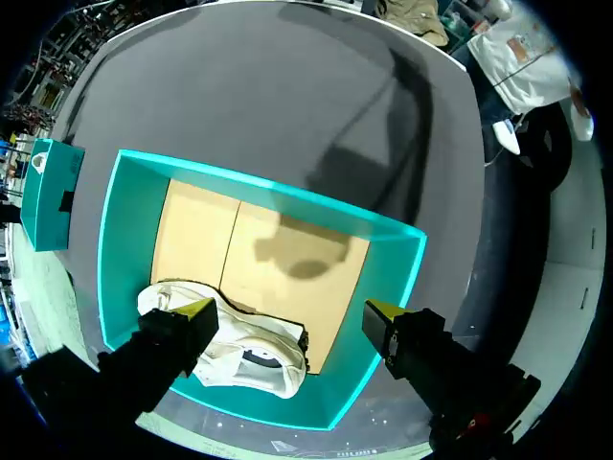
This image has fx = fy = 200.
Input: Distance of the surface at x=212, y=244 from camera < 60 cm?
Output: yep
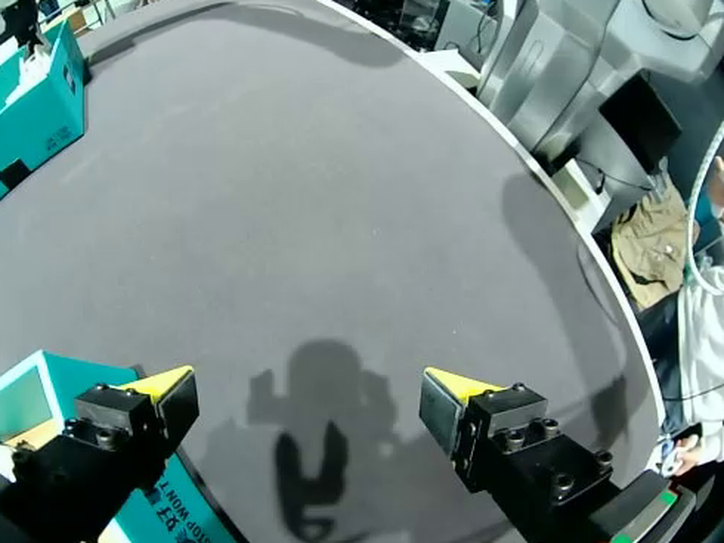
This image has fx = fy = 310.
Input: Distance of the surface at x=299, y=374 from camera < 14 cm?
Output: nope
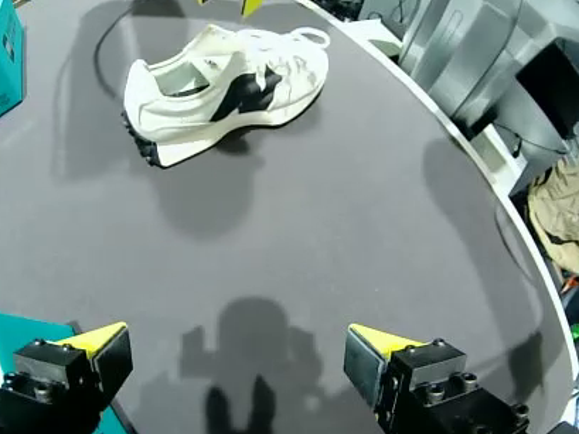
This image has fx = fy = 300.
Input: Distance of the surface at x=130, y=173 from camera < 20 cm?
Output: nope
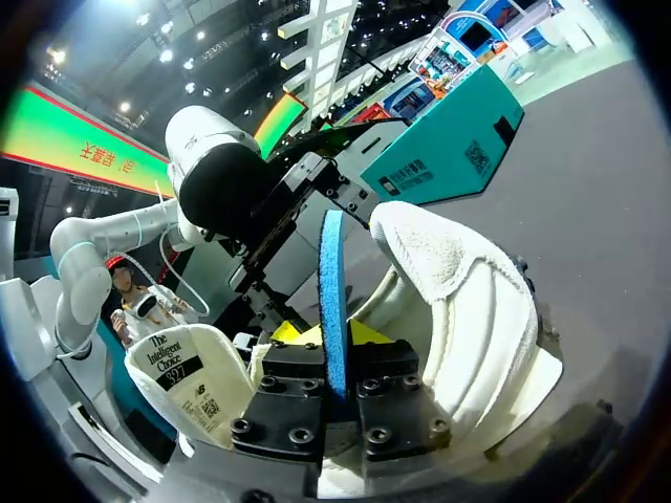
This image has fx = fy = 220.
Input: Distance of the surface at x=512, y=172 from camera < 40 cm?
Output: yep
